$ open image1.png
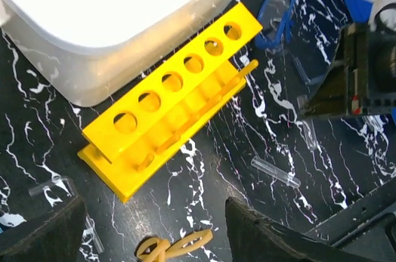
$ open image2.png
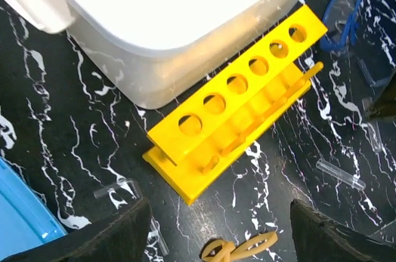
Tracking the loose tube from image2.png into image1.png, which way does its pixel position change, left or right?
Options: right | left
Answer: left
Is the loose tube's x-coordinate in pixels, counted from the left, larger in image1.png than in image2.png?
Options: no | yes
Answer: no
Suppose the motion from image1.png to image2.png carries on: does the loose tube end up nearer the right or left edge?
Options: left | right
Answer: right
